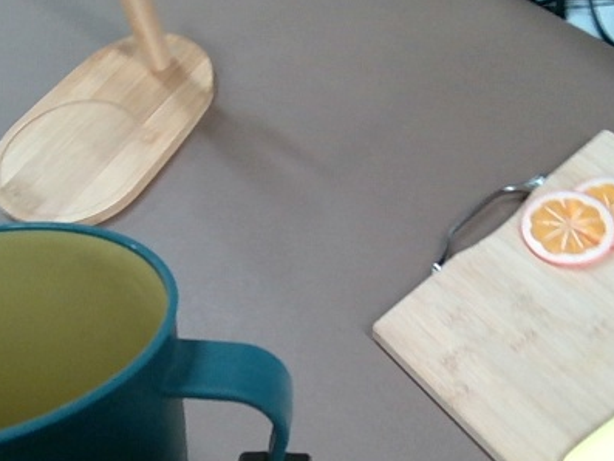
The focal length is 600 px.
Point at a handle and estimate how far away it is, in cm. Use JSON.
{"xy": [208, 370], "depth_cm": 13.5}
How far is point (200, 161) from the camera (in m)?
0.478
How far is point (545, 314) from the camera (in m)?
0.375
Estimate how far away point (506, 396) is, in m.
0.353
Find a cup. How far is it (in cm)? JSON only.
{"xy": [5, 372], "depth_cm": 17.8}
